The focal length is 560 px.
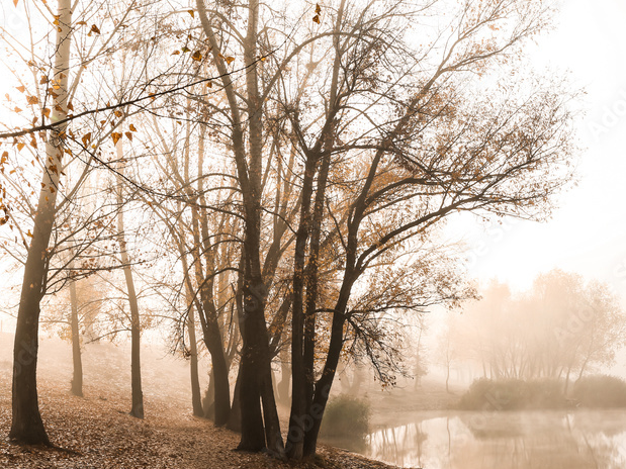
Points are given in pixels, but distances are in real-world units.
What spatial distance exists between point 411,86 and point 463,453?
53.6 ft

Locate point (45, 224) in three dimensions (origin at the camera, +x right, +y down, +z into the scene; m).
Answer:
(-5.75, -0.17, 12.85)

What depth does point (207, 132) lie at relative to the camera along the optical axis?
14576 mm

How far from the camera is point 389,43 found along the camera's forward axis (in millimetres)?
12798

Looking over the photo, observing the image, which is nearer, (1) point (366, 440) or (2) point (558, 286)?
(1) point (366, 440)

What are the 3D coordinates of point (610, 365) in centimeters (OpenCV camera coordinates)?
(2772, 1217, 4912)

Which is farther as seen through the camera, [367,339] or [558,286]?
[558,286]

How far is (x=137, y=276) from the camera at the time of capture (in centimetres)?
2187

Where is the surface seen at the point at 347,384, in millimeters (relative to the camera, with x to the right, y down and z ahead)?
(2856, 12342, 45221)

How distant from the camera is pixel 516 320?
50.8 metres

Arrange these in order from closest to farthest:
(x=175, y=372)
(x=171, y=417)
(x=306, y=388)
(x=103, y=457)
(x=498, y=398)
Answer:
1. (x=103, y=457)
2. (x=306, y=388)
3. (x=171, y=417)
4. (x=498, y=398)
5. (x=175, y=372)

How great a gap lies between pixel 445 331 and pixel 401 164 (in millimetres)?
53729

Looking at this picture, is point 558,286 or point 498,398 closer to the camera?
point 498,398

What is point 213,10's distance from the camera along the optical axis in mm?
13640

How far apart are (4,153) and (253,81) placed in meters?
10.3

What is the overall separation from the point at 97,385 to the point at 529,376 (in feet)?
116

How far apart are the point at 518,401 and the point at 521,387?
41.1 inches

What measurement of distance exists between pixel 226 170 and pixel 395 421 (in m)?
20.8

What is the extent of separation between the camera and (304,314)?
14.9 meters

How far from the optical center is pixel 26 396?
12.6m

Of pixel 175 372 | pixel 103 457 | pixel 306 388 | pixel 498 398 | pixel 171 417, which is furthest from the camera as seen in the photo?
pixel 175 372

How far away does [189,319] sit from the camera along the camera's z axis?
21.7 meters

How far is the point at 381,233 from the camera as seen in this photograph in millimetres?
15116
